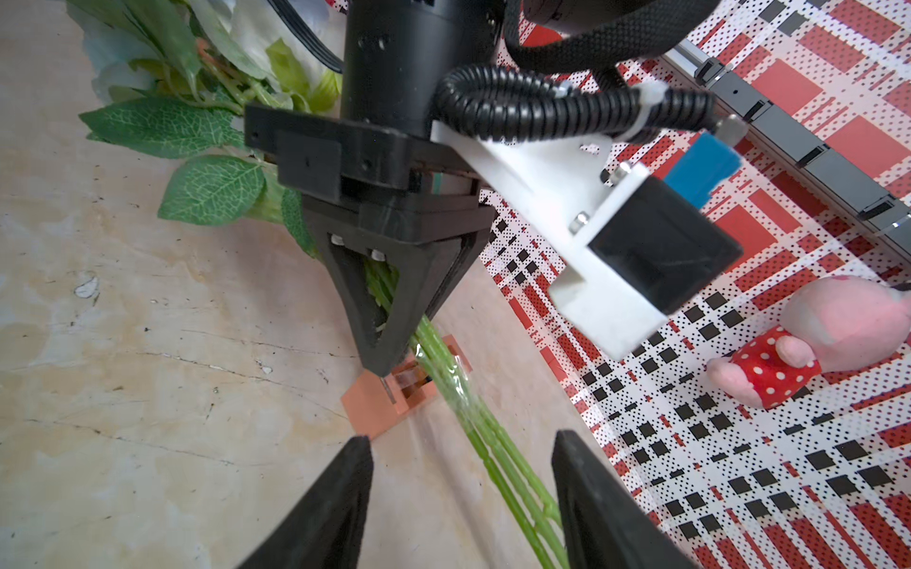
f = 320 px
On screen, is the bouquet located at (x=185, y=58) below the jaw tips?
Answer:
no
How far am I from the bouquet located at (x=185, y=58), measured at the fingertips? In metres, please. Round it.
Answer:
0.19
